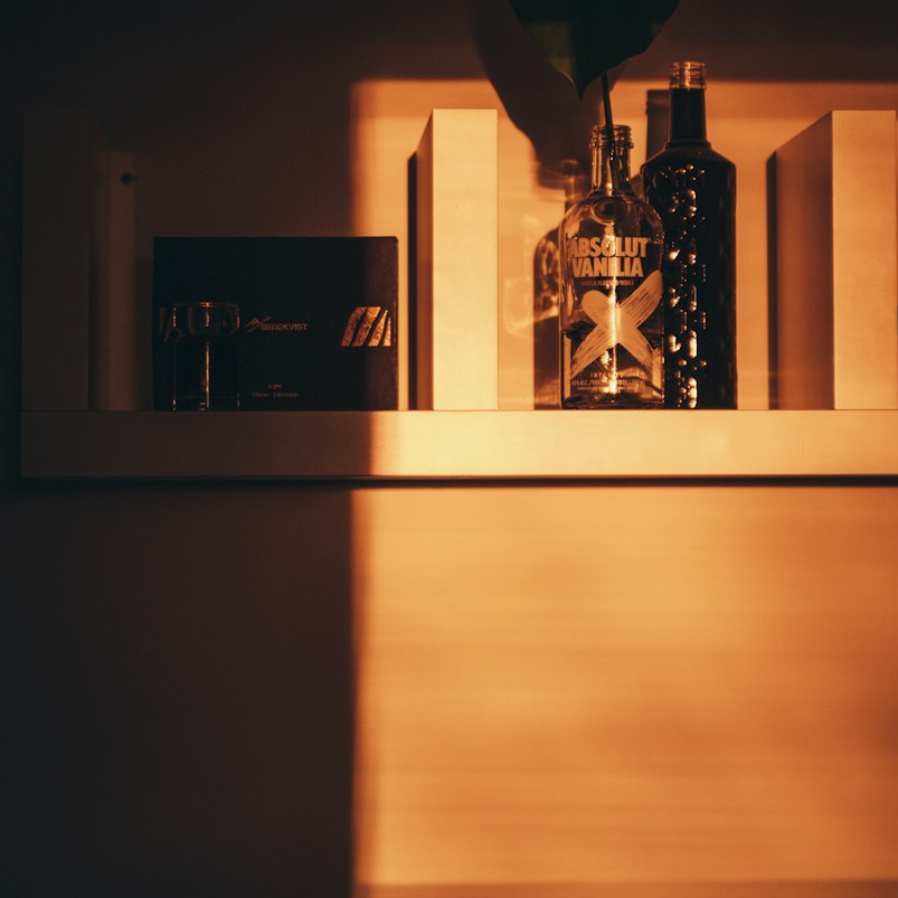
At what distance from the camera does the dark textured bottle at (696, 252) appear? 150.4 centimeters.
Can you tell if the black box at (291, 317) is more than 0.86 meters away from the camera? Yes.
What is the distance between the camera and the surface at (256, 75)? 160.3 centimeters.
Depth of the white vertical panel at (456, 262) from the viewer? 144.1 centimeters.
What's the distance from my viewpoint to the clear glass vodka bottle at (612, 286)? 145.7 centimeters.
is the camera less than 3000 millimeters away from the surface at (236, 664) Yes.
